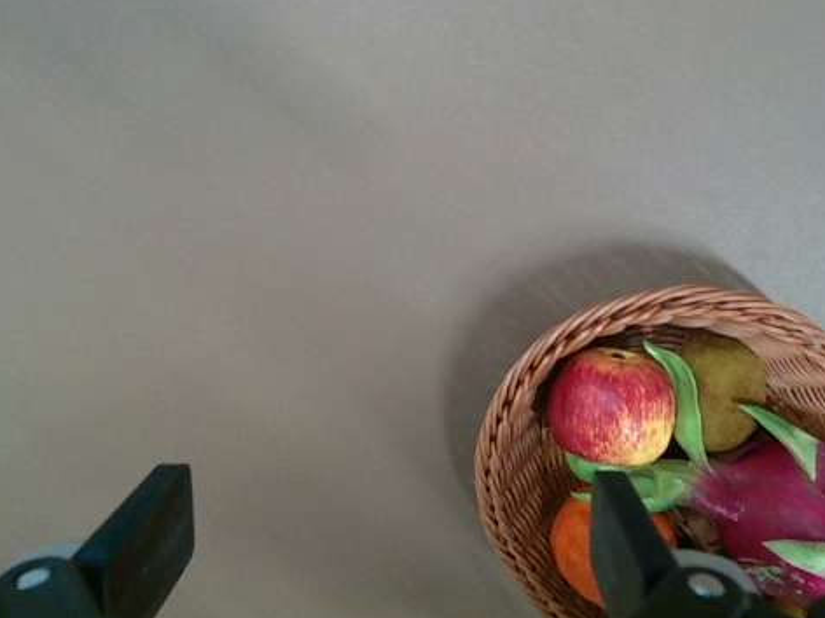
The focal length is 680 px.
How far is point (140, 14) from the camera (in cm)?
44.9
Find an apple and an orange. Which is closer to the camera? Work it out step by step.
Apple: pixel (610, 411), depth ≈ 37.9 cm
Orange: pixel (572, 521), depth ≈ 42.5 cm
Depths: 37.9 < 42.5
Answer: apple
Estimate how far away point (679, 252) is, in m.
0.440
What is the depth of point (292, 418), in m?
0.499
